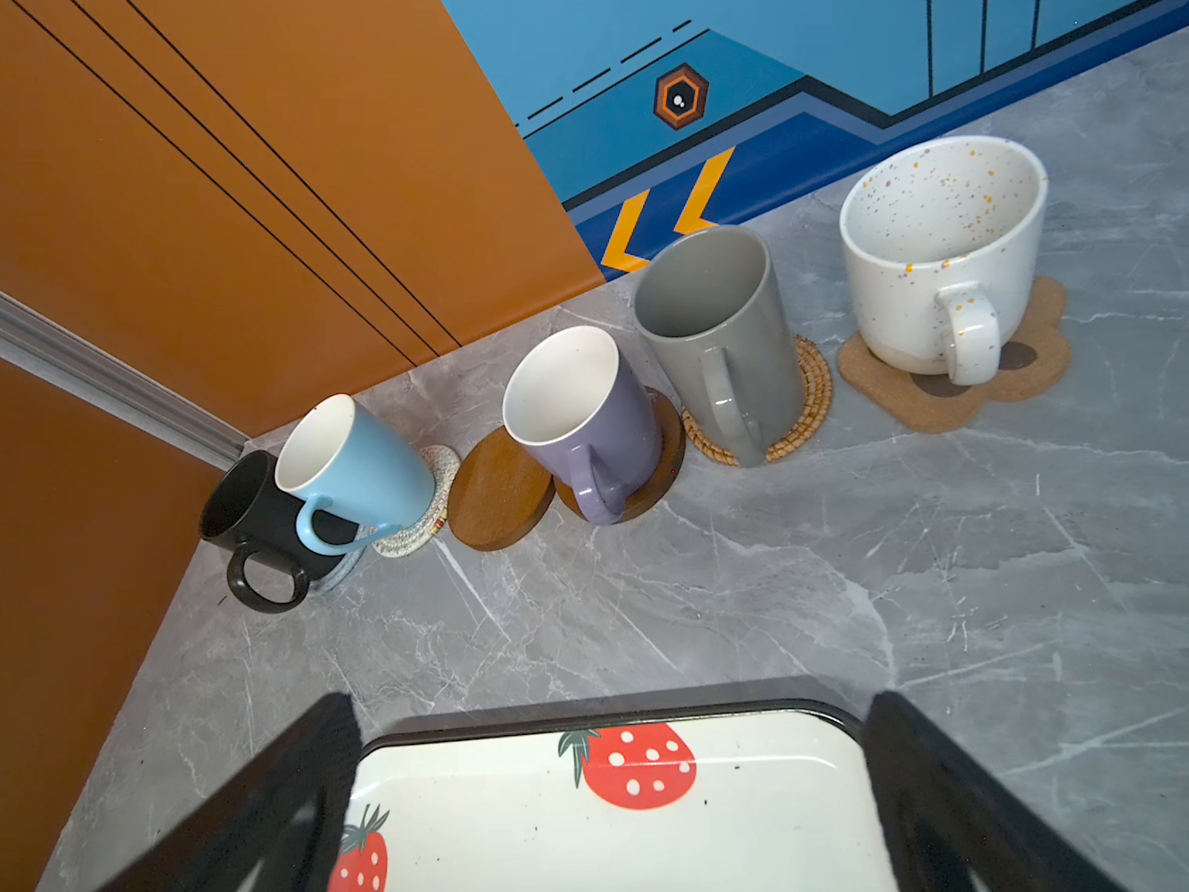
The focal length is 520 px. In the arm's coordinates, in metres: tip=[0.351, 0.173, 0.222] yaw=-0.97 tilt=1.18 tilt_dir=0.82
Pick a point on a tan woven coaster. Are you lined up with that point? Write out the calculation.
Tan woven coaster: at (816, 400)
Where the gripper would land if lowered straight down: (819, 796)
Error right in the picture ≈ 0.048 m
Error up in the picture ≈ 0.204 m
Picture right, in the arm's axes = (cos(yaw), sin(yaw)) = (cos(-0.97), sin(-0.97)) = (0.565, -0.825)
Picture up, in the arm's axes = (-sin(yaw), cos(yaw)) = (0.825, 0.565)
Move = error right × picture right + error up × picture up = 0.048 × (0.565, -0.825) + 0.204 × (0.825, 0.565) = (0.195, 0.076) m
Target = tip + move = (0.351, 0.173) + (0.195, 0.076) = (0.546, 0.249) m
Distance to move = √(0.195² + 0.076²) = 0.209 m
Lined up (within 0.02 m)? 0.209 ≥ 0.02, so no
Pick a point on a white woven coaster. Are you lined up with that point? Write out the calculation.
White woven coaster: at (420, 527)
Where the gripper would land if lowered straight down: (819, 796)
Error right in the picture ≈ -0.296 m
Error up in the picture ≈ 0.198 m
Picture right, in the arm's axes = (cos(yaw), sin(yaw)) = (cos(-0.97), sin(-0.97)) = (0.565, -0.825)
Picture up, in the arm's axes = (-sin(yaw), cos(yaw)) = (0.825, 0.565)
Move = error right × picture right + error up × picture up = -0.296 × (0.565, -0.825) + 0.198 × (0.825, 0.565) = (-0.004, 0.356) m
Target = tip + move = (0.351, 0.173) + (-0.004, 0.356) = (0.347, 0.529) m
Distance to move = √((-0.004)² + 0.356²) = 0.356 m
Lined up (within 0.02 m)? 0.356 ≥ 0.02, so no
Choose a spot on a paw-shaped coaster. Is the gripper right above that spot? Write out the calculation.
Paw-shaped coaster: at (1032, 352)
Where the gripper would land if lowered straight down: (819, 796)
Error right in the picture ≈ 0.166 m
Error up in the picture ≈ 0.191 m
Picture right, in the arm's axes = (cos(yaw), sin(yaw)) = (cos(-0.97), sin(-0.97)) = (0.565, -0.825)
Picture up, in the arm's axes = (-sin(yaw), cos(yaw)) = (0.825, 0.565)
Move = error right × picture right + error up × picture up = 0.166 × (0.565, -0.825) + 0.191 × (0.825, 0.565) = (0.251, -0.029) m
Target = tip + move = (0.351, 0.173) + (0.251, -0.029) = (0.602, 0.144) m
Distance to move = √(0.251² + (-0.029)²) = 0.253 m
Lined up (within 0.02 m)? 0.253 ≥ 0.02, so no
